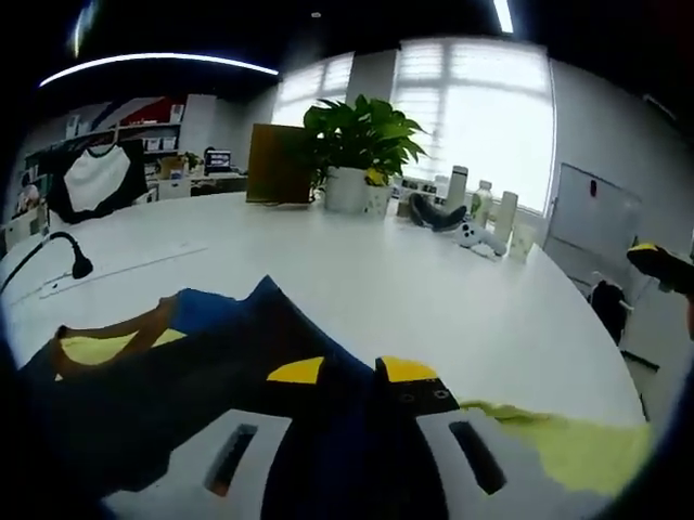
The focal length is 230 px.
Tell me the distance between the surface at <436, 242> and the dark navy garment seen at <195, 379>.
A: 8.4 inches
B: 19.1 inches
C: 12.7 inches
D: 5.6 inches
B: 19.1 inches
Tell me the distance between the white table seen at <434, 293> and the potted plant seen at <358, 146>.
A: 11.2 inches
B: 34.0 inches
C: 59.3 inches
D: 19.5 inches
D: 19.5 inches
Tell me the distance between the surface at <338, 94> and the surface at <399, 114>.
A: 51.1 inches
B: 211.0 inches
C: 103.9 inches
C: 103.9 inches
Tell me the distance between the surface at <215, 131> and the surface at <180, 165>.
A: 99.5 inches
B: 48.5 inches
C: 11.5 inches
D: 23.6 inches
A: 99.5 inches
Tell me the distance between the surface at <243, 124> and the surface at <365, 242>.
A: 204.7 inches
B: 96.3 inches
A: 204.7 inches
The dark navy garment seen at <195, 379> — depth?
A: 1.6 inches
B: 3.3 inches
B: 3.3 inches
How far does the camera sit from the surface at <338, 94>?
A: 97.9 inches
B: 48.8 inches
A: 97.9 inches
